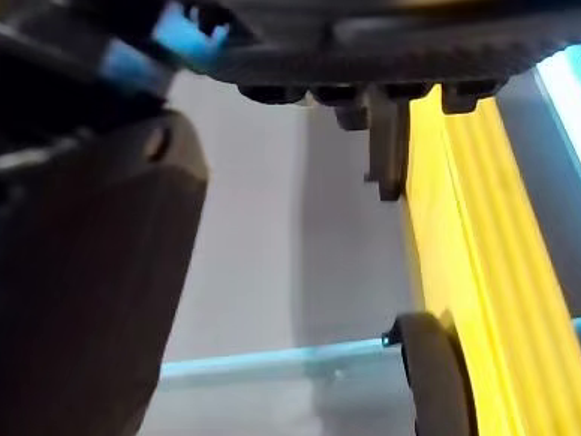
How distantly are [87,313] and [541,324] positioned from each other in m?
0.246

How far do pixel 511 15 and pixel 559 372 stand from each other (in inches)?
9.39

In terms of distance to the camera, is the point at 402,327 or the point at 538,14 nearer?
the point at 538,14

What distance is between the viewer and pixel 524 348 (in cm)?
23.7

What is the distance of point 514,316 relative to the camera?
24.5 cm

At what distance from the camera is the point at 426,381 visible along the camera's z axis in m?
0.323

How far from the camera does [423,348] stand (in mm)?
335

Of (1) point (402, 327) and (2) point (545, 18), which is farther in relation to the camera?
(1) point (402, 327)

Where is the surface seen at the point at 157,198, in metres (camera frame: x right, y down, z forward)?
(-0.020, -0.003, 0.072)

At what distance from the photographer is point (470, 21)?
1.94 inches

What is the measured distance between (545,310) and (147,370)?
23.2 centimetres

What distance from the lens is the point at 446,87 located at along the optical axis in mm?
89

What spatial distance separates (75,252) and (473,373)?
0.902 ft

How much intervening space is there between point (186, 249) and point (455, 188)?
23.7 centimetres

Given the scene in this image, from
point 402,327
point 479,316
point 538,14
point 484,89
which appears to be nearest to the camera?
point 538,14

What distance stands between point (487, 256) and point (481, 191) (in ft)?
0.145

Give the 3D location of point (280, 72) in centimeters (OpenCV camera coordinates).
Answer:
(-0.1, -2.1, 6.6)

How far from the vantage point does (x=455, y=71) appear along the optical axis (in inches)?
2.48

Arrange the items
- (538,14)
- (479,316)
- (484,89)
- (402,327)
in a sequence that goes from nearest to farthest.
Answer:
1. (538,14)
2. (484,89)
3. (479,316)
4. (402,327)

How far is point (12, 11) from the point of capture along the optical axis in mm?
58

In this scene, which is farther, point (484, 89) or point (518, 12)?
point (484, 89)

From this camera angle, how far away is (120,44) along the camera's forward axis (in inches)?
2.43

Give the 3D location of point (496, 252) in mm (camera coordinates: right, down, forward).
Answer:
(123, 21, 262)
